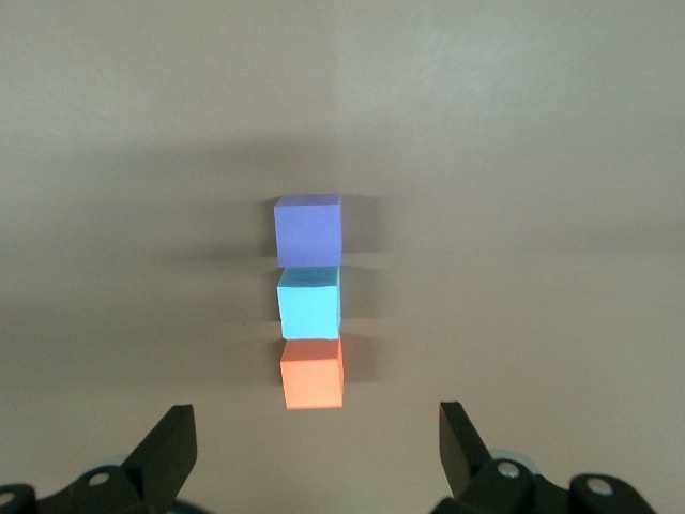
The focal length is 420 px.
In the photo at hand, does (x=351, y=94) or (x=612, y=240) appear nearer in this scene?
(x=351, y=94)

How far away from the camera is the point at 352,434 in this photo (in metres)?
0.545

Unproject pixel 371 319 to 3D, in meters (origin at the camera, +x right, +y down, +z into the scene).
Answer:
(0.031, 0.071, 0.484)

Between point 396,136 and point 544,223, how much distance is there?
0.598ft

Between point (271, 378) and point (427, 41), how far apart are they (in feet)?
1.354

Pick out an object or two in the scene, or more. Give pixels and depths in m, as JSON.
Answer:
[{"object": "purple block", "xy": [308, 230], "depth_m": 0.382}]

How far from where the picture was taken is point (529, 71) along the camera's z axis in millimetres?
386

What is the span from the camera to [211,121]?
0.411 meters

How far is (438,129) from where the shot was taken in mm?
407

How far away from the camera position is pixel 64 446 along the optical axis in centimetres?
56.7

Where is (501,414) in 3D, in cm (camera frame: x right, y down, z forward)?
(20.0, 20.0, 52.6)

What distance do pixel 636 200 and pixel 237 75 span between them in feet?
1.386

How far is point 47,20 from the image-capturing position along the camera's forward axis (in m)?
0.384

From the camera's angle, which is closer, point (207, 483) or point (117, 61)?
point (117, 61)

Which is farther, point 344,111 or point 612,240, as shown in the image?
point 612,240

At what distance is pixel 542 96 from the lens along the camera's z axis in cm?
39.3

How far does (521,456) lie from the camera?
549mm

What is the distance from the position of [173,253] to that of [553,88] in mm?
426
